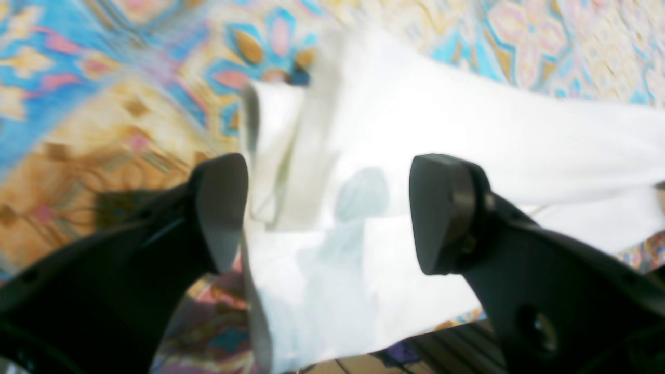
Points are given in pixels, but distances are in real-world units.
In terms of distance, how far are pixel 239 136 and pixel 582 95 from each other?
275 mm

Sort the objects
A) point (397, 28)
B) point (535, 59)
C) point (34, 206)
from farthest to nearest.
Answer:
point (535, 59) → point (397, 28) → point (34, 206)

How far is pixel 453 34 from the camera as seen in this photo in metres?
0.178

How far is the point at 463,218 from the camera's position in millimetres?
75

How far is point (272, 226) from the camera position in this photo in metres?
0.144

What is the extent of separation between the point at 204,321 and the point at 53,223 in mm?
76

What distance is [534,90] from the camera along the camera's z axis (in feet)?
0.689

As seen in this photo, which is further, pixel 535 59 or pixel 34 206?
pixel 535 59

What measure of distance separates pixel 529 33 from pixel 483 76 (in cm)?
5.5

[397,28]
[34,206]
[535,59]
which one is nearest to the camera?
[34,206]

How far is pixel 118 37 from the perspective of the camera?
11.6 centimetres

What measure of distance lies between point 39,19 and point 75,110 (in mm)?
36

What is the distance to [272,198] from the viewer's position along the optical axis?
14.1 cm

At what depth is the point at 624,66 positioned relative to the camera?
9.85 inches

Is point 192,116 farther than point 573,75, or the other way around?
point 573,75

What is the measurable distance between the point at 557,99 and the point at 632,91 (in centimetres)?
11.3

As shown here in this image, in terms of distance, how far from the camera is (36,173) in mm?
111

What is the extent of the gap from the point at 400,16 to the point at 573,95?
0.171m

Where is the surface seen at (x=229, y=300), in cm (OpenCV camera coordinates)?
(-5.5, 5.6, 14.3)

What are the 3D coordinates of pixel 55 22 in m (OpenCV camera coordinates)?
(-0.112, -0.067, 0.109)

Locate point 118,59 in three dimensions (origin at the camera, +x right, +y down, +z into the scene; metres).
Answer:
(-0.092, -0.055, 0.117)

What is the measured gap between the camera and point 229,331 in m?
0.144

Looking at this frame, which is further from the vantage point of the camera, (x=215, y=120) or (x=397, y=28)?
(x=397, y=28)
